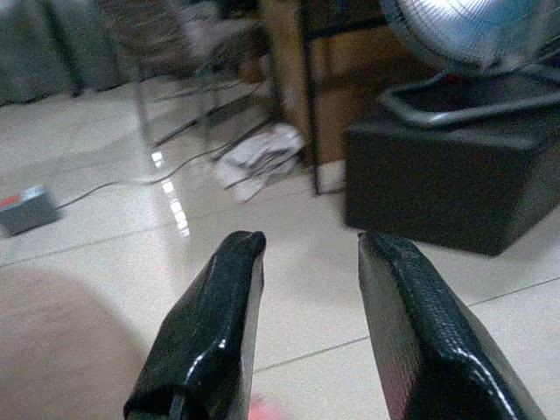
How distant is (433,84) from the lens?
34.80 inches

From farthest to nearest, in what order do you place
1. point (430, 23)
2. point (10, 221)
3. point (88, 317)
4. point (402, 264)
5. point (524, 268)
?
point (10, 221) → point (524, 268) → point (430, 23) → point (88, 317) → point (402, 264)

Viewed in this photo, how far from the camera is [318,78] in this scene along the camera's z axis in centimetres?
104.0

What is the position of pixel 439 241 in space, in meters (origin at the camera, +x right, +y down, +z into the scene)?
(0.381, 0.072, 0.877)

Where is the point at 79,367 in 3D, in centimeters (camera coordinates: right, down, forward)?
(-20.1, 15.2, 34.8)

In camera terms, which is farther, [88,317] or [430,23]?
[430,23]

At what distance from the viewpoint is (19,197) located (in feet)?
3.67

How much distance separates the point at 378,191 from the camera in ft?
2.83

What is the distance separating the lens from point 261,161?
115.9cm

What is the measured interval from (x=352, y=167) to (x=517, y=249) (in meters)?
0.44

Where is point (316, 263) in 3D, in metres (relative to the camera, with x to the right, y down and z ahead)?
(0.079, 0.128, 0.892)

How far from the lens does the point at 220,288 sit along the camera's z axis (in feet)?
0.22

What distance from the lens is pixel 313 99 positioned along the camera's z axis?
36.51 inches

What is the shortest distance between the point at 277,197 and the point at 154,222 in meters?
0.39

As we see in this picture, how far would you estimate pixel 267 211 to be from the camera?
1.07 metres

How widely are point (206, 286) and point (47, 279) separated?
1.633 ft

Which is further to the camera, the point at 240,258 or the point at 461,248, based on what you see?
the point at 461,248

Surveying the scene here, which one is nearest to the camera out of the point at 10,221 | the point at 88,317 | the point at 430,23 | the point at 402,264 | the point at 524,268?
the point at 402,264

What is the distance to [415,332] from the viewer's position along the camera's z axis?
6.1 cm

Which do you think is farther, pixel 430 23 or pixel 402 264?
pixel 430 23

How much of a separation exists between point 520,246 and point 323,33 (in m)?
0.70

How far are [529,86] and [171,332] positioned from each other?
100.7 centimetres

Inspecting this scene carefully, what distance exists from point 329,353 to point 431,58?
24.67 inches
